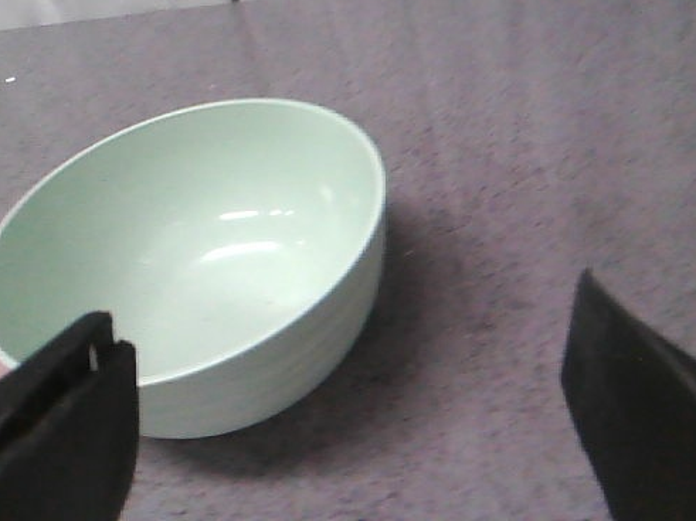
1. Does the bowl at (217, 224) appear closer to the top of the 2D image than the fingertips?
Yes.
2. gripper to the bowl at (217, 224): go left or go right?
It's left for the bowl at (217, 224).
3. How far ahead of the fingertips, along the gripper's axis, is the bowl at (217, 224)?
Looks like 11.5 in.
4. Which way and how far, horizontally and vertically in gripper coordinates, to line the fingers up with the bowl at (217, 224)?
Shift 3.0 in left and 4.5 in down.
